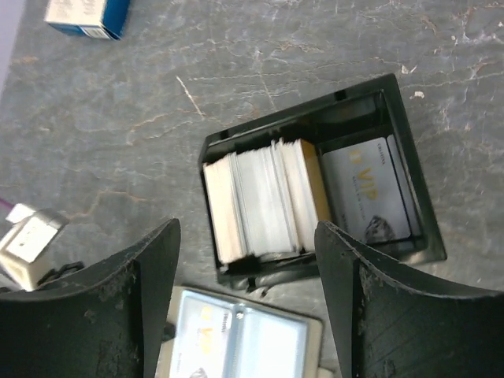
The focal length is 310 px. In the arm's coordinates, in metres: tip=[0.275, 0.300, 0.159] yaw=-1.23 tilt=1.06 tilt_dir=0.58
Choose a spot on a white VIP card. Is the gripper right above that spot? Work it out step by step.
White VIP card: at (368, 204)
Spot straight below the gripper: (294, 226)
Offset right in the image: about 0.050 m
Offset up in the image: about 0.019 m
Image right, in the arm's axes = (cos(yaw), sin(yaw)) = (cos(-1.23), sin(-1.23)) = (0.334, -0.942)
Image up, in the arm's axes = (-sin(yaw), cos(yaw)) = (0.942, 0.334)
Move = offset right * image right + offset up * image up = 0.050 * (0.334, -0.942) + 0.019 * (0.942, 0.334) = (0.035, -0.041) m
Target = tip + move = (0.275, 0.300) + (0.035, -0.041) = (0.310, 0.259) m
Distance to move = sqrt(0.035^2 + (-0.041)^2) = 0.054 m
Lined up (within 0.02 m)? 0.054 >= 0.02, so no
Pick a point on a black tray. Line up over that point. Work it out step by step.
Black tray: at (366, 110)
Spot straight below the gripper: (294, 226)
Offset right in the image: about 0.056 m
Offset up in the image: about 0.082 m
Image right, in the arm's axes = (cos(yaw), sin(yaw)) = (cos(-1.23), sin(-1.23)) = (0.334, -0.942)
Image up, in the arm's axes = (-sin(yaw), cos(yaw)) = (0.942, 0.334)
Move = offset right * image right + offset up * image up = 0.056 * (0.334, -0.942) + 0.082 * (0.942, 0.334) = (0.096, -0.025) m
Target = tip + move = (0.275, 0.300) + (0.096, -0.025) = (0.371, 0.275) m
Distance to move = sqrt(0.096^2 + (-0.025)^2) = 0.099 m
Already lined up (within 0.02 m)? 0.099 >= 0.02, so no
